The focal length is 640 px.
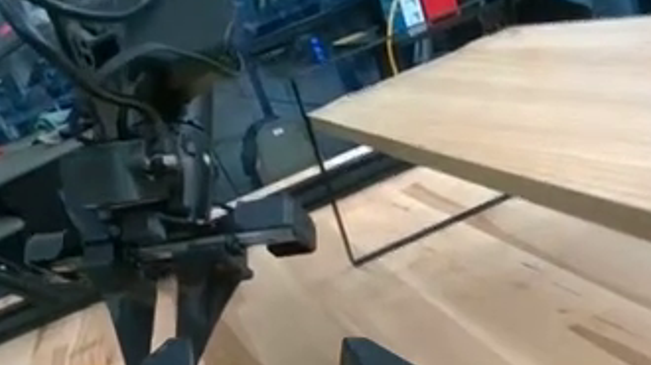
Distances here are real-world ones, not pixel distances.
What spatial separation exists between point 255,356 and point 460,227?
0.226 m

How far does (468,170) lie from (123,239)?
19.6 cm

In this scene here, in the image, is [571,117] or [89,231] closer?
[571,117]

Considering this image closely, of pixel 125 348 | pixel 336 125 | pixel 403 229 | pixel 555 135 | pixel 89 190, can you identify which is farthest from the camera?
pixel 403 229

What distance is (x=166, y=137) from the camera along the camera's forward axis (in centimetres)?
35.5

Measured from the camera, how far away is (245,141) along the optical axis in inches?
140.11

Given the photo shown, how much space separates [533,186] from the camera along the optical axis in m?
0.267

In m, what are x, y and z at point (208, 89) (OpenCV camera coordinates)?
(-0.067, -0.052, 0.365)

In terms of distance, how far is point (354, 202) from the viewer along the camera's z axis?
76.7cm

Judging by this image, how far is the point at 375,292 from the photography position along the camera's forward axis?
537 mm

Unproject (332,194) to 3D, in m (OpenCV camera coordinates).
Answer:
(0.006, 0.016, 0.791)

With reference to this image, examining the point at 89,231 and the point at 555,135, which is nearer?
the point at 555,135

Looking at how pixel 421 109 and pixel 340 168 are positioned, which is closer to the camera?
pixel 421 109

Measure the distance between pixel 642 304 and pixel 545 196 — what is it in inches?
7.79

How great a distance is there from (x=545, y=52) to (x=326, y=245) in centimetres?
28.7

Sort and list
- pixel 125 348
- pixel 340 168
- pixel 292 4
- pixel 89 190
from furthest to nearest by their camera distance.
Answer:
pixel 292 4 → pixel 340 168 → pixel 125 348 → pixel 89 190

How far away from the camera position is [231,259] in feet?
1.207

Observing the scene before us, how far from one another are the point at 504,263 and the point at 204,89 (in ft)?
0.922

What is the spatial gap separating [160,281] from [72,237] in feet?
0.213

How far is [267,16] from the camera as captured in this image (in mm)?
3516

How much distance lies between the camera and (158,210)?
36.3 centimetres

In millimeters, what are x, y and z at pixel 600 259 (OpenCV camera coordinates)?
(190, 56, 482)

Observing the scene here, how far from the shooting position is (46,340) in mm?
664
